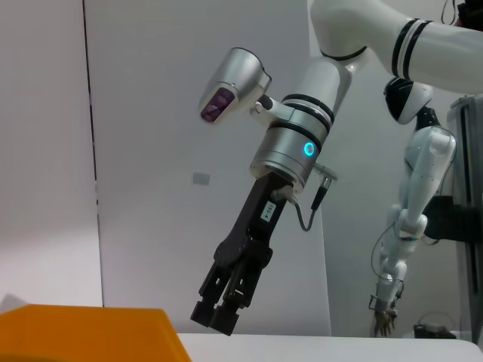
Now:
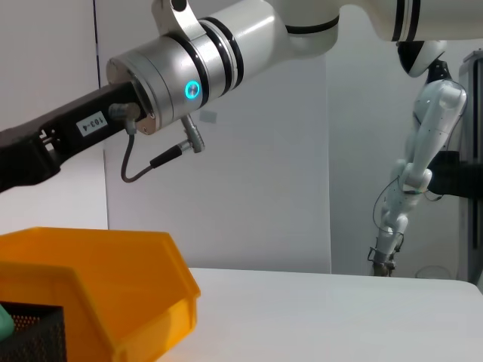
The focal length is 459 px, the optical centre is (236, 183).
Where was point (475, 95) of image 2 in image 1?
[464, 140]
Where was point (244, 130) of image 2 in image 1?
[238, 191]
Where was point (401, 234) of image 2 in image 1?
[401, 281]
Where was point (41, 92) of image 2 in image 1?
[36, 162]
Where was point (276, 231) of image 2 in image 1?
[274, 292]
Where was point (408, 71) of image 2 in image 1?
[397, 118]
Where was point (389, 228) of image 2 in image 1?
[389, 275]
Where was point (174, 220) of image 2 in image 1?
[170, 283]
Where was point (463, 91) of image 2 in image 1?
[452, 137]
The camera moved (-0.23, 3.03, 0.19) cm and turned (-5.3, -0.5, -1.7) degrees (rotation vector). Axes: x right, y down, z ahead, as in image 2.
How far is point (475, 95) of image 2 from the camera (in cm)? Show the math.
In image 1: (464, 140)
Lens distortion: small
With the camera's turn undone = (464, 140) rotated by (5.3, 0.5, 1.7) degrees = (474, 103)
Parallax in y = 103 - 95 = 8 px, too small to triangulate
Depth by eye ≈ 181.6 cm
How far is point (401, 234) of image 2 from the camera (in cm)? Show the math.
In image 1: (401, 281)
Lens distortion: small
With the camera's turn undone = (401, 281) rotated by (5.3, 0.5, 1.7) degrees = (401, 242)
Parallax in y = 242 - 234 = 8 px, too small to triangulate
Depth by eye ≈ 177.7 cm
